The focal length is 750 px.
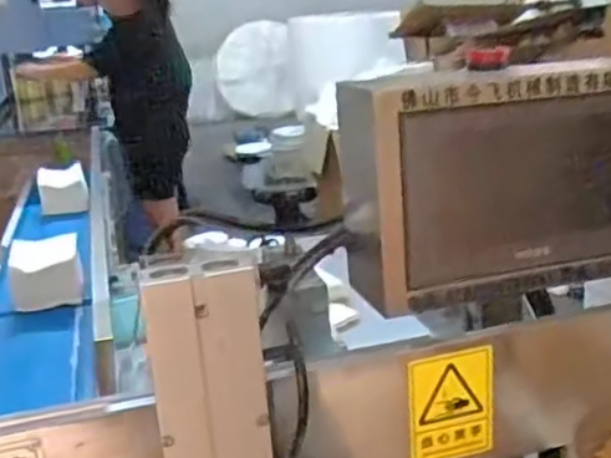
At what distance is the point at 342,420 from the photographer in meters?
1.08

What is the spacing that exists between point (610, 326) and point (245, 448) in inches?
30.68

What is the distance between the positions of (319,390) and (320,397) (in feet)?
0.04

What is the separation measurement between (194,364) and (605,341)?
0.82 metres

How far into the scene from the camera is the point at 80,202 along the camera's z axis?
2109 mm

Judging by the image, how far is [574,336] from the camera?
3.562 feet

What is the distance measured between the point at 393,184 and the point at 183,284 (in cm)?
17.0

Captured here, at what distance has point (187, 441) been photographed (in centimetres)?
43.3

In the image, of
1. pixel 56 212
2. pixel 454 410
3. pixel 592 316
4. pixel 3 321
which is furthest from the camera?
pixel 56 212

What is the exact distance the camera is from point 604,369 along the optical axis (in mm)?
1080

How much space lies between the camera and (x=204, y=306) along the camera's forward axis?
0.41 metres

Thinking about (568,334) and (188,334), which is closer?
(188,334)

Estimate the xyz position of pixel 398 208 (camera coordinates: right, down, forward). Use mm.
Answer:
(64, -14, 510)

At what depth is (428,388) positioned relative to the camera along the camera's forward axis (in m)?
0.49

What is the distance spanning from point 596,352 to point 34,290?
97.6 cm

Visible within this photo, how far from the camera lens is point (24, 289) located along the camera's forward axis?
1.39 meters

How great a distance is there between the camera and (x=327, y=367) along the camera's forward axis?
3.576 ft

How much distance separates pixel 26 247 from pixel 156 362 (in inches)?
44.24

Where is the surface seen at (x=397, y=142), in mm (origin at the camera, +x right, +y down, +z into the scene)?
(61, -57, 496)

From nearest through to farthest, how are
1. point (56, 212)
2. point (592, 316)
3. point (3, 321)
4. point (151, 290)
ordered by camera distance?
point (151, 290), point (592, 316), point (3, 321), point (56, 212)

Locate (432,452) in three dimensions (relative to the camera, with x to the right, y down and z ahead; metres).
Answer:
(0.086, 0.151, 0.505)

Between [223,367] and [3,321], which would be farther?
[3,321]
